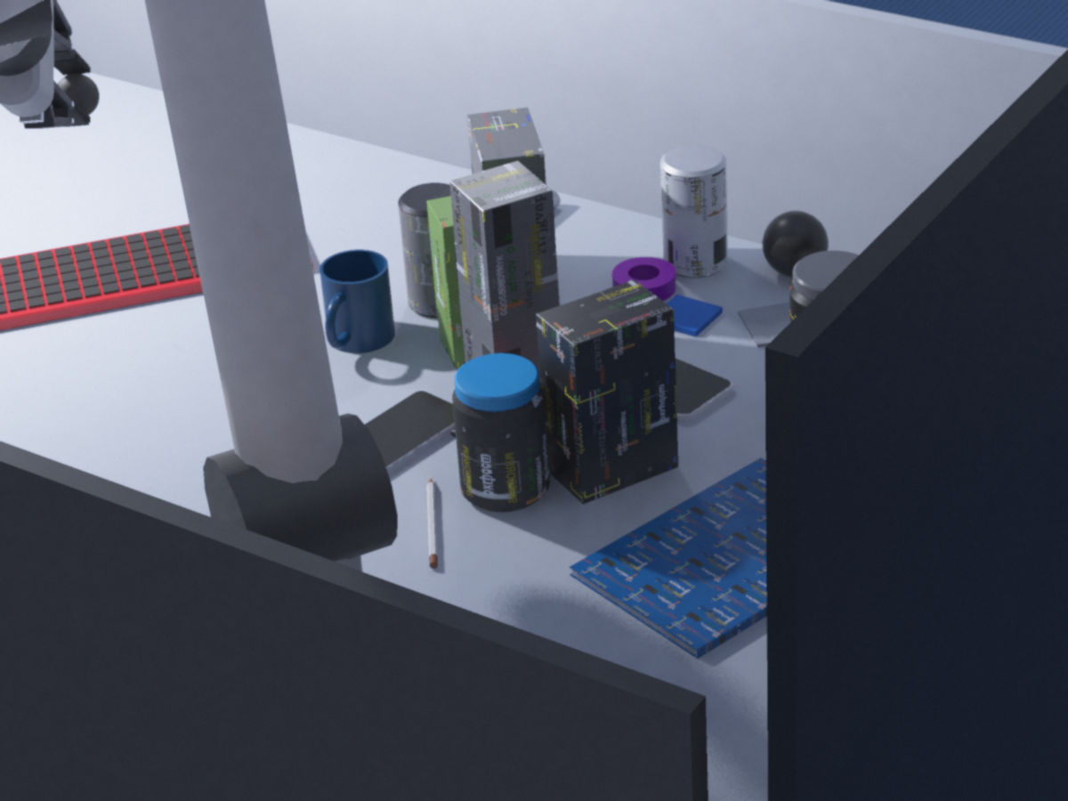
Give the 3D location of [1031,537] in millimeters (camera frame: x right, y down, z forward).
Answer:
(362, 99, 1755)

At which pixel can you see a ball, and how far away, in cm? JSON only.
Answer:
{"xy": [81, 91], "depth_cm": 211.5}

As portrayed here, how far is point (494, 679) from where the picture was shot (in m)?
1.589

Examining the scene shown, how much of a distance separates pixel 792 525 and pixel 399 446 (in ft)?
2.891

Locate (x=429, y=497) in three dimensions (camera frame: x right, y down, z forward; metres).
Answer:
(-0.093, 0.086, 2.141)

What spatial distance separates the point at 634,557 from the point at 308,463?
1.236 feet

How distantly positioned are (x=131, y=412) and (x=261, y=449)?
55.8 cm

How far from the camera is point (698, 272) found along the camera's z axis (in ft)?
8.007

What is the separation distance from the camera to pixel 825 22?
259.1 centimetres

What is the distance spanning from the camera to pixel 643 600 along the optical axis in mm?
1998

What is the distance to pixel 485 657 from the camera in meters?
1.582

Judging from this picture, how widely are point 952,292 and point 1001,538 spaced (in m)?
0.275

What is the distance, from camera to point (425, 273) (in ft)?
7.814

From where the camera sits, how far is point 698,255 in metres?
2.430

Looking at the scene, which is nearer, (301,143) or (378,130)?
(301,143)

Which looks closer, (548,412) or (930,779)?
(930,779)

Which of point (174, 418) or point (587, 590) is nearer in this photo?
point (587, 590)

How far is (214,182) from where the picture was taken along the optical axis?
1.684 m

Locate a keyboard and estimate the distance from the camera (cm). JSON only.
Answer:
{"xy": [98, 276], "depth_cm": 249.4}
